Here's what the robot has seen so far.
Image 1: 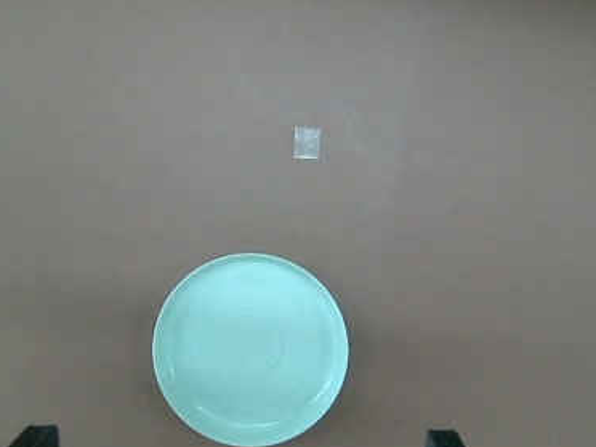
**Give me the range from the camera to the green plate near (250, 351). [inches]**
23.7in.

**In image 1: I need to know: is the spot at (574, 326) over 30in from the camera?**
No.

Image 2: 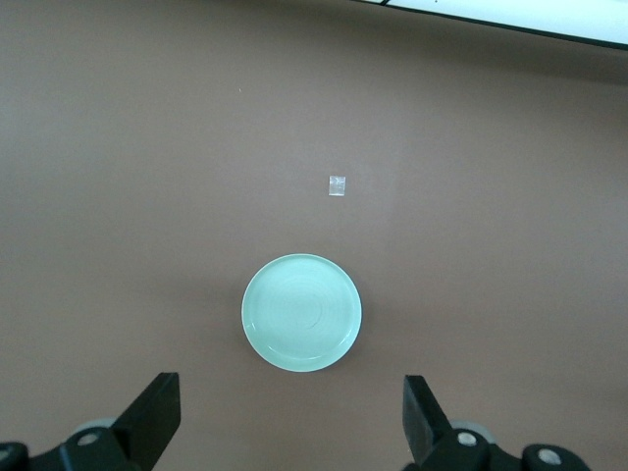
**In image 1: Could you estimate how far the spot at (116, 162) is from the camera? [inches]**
23.3in.

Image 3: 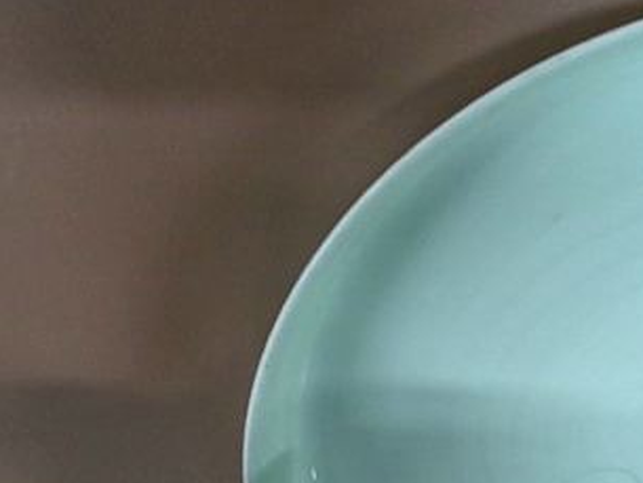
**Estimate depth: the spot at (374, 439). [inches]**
6.7in.

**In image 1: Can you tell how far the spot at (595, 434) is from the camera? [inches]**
24.1in.

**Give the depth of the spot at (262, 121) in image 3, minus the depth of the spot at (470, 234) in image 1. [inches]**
-18.1in.

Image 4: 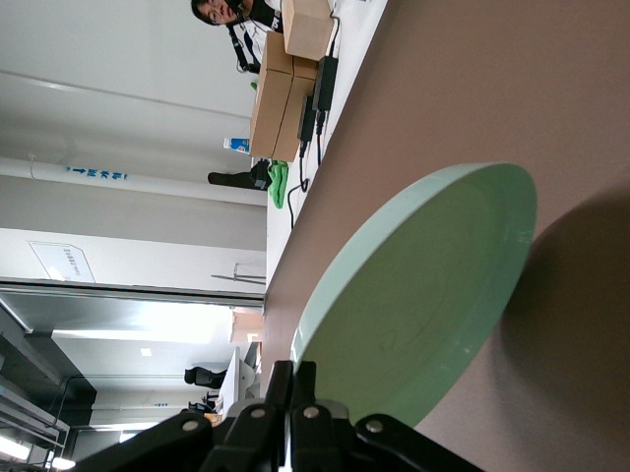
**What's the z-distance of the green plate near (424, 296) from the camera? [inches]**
7.9in.

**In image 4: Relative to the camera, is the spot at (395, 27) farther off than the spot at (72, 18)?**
No.

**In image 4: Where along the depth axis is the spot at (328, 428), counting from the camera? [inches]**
4.3in.

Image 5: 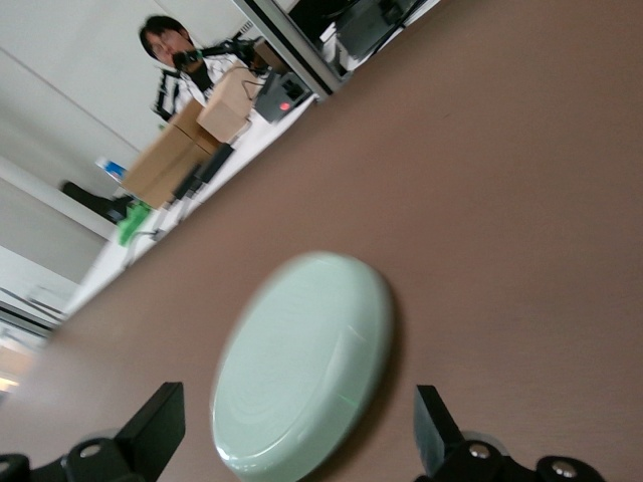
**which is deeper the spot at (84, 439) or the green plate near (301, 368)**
The spot at (84, 439).

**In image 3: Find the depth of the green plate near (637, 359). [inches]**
6.5in.

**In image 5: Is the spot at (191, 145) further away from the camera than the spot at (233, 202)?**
Yes.

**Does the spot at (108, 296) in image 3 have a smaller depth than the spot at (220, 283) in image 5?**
Yes.

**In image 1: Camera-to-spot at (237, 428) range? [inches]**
23.7in.

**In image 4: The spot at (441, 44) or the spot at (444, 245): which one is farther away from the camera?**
The spot at (441, 44).

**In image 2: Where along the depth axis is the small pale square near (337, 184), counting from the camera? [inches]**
23.3in.

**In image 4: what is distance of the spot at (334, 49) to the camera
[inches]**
32.0in.

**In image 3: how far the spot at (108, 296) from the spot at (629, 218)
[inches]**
3.9in.

